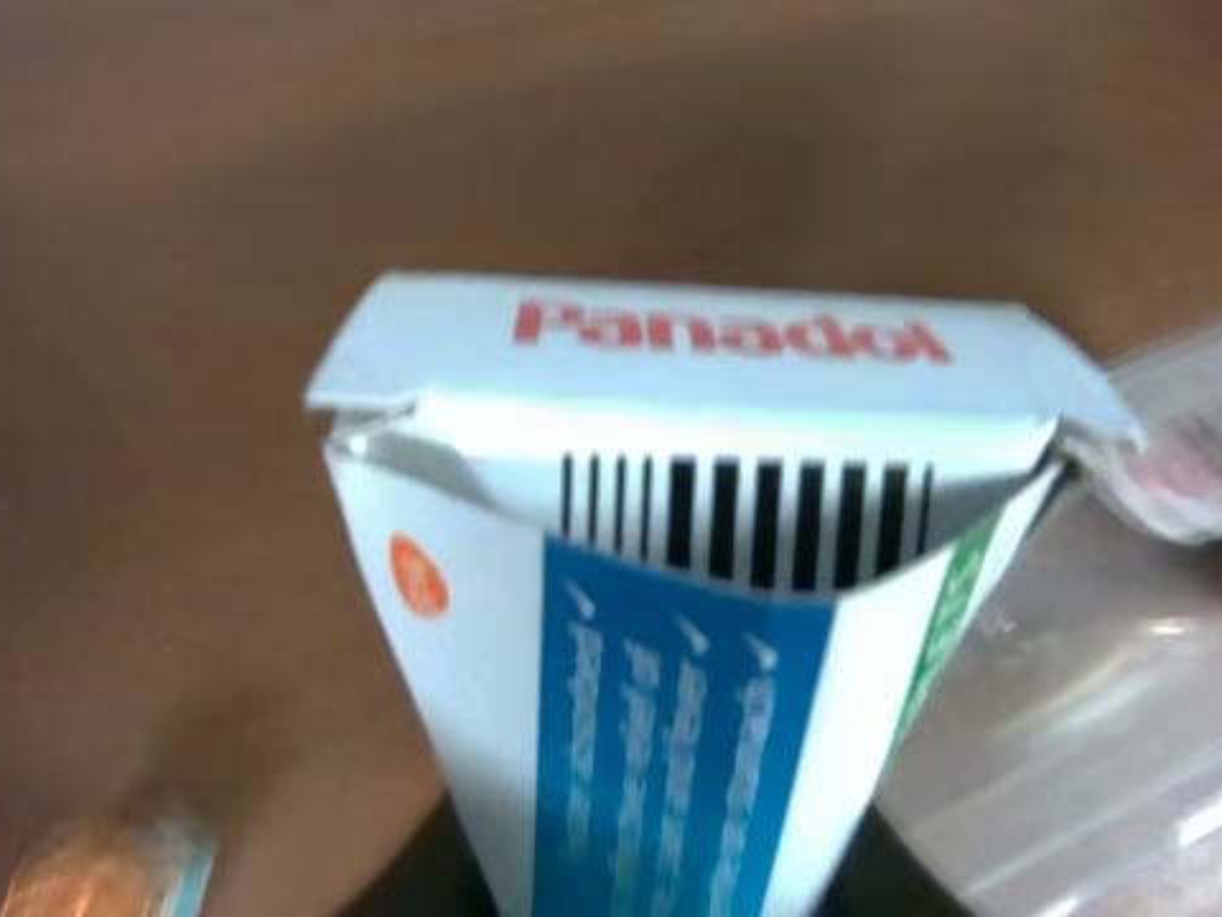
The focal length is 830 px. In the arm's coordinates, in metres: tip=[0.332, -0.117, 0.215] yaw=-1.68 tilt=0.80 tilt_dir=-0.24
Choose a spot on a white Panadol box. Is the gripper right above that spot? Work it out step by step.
White Panadol box: pixel (696, 487)
Spot straight below the gripper: (655, 753)
Error right in the picture ≈ -0.002 m
Error up in the picture ≈ 0.020 m
Picture right, in the arm's axes = (cos(yaw), sin(yaw)) = (cos(-1.68), sin(-1.68)) = (-0.109, -0.994)
Picture up, in the arm's axes = (-sin(yaw), cos(yaw)) = (0.994, -0.109)
Move = error right * picture right + error up * picture up = -0.002 * (-0.109, -0.994) + 0.020 * (0.994, -0.109) = (0.020, 0.000) m
Goal = tip + move = (0.332, -0.117) + (0.020, 0.000) = (0.352, -0.117) m
Length of the move = sqrt(0.020^2 + 0.000^2) = 0.02000 m
Lined up (within 0.02 m)? 0.02000 >= 0.02, so no
